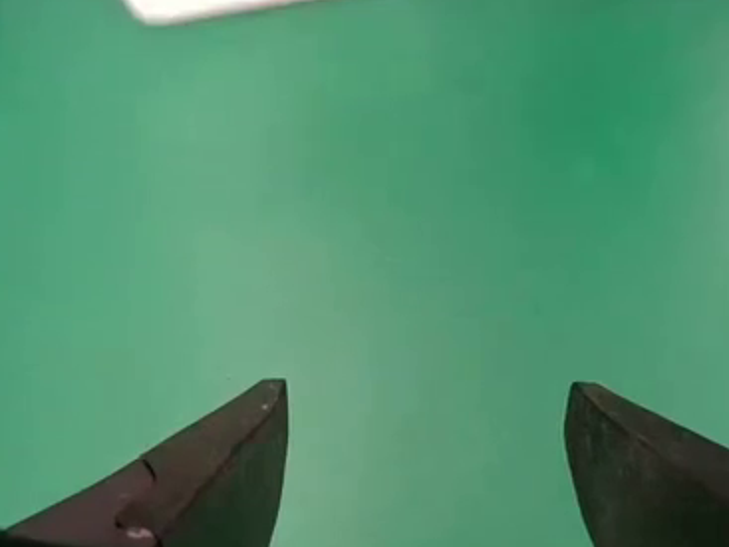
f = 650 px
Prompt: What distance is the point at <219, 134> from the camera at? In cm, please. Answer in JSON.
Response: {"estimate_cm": 32.4}

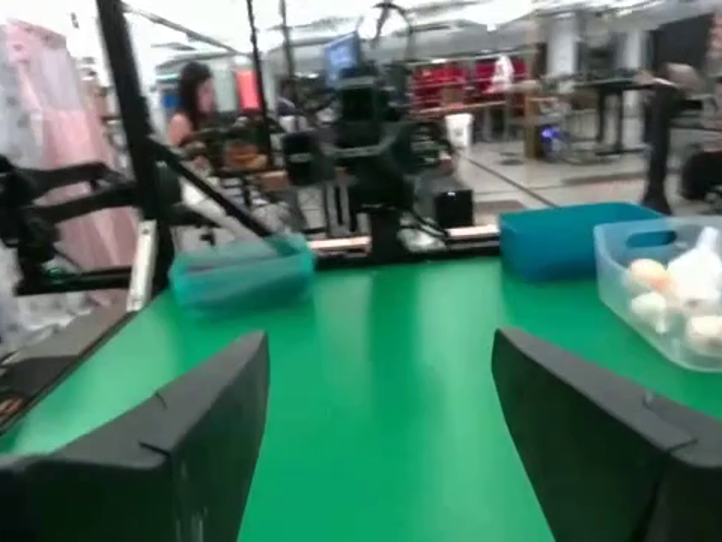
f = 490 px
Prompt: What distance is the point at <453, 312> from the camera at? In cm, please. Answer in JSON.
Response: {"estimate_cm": 58.6}

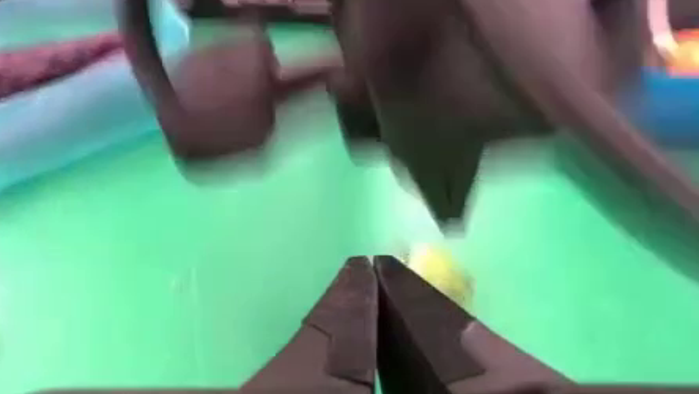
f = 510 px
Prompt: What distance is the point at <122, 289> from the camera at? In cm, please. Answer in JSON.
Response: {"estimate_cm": 29.2}

